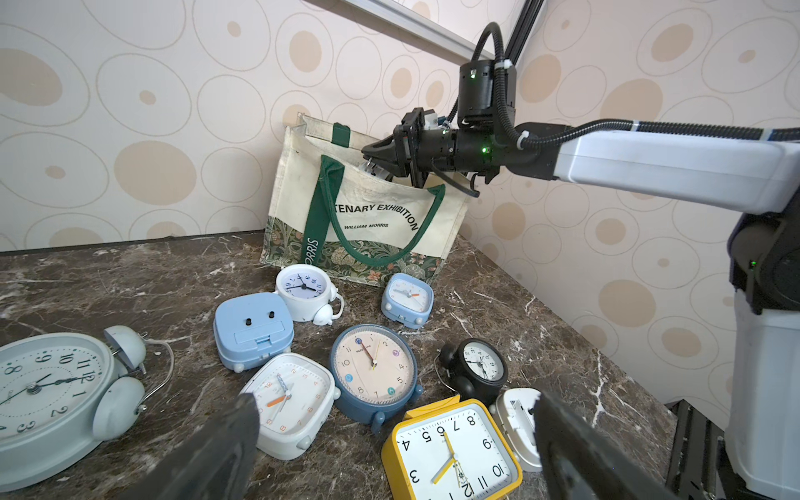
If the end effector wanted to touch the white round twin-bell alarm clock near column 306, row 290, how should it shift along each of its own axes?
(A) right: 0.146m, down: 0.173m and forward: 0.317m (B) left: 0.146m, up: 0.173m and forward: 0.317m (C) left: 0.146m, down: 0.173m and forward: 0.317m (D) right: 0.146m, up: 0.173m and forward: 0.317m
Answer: C
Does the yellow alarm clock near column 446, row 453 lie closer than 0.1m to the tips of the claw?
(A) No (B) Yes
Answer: A
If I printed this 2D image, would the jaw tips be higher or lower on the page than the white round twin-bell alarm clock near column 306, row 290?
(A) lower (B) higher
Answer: A
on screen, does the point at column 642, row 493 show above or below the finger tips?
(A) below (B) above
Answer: A
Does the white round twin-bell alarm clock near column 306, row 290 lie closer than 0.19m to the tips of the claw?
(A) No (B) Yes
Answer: A
